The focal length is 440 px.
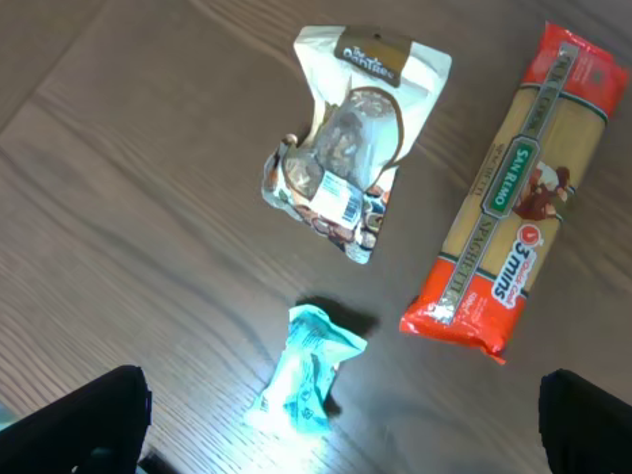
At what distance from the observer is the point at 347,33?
0.432m

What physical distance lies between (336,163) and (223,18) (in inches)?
8.58

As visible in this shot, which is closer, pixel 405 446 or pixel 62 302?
pixel 405 446

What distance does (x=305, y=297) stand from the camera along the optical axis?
0.430 metres

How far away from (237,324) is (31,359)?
218mm

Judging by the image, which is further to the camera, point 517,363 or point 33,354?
point 33,354

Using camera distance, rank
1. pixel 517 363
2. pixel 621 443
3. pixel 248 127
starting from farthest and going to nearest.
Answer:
pixel 248 127 > pixel 517 363 > pixel 621 443

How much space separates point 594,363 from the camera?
38.3 centimetres

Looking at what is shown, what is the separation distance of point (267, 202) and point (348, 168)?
9.0 centimetres

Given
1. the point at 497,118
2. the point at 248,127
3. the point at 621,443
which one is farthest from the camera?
the point at 248,127

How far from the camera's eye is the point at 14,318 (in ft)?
1.548

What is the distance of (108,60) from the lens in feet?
1.624

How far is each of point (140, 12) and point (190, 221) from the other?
0.807ft

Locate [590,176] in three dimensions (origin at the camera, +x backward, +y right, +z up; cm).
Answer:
(-40.6, 26.5, 5.8)

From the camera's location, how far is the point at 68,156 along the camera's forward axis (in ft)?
1.597

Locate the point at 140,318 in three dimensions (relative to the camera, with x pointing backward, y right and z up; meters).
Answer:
(-0.452, -0.176, -0.082)

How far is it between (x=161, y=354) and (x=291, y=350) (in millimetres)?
149

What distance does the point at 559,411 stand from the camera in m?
0.084

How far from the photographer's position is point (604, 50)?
16.51 inches

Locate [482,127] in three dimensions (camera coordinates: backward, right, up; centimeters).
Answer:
(-42.7, 16.6, 10.8)

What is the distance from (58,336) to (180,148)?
0.229 metres

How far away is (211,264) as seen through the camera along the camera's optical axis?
0.448 metres

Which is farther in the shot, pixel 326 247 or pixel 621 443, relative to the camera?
pixel 326 247
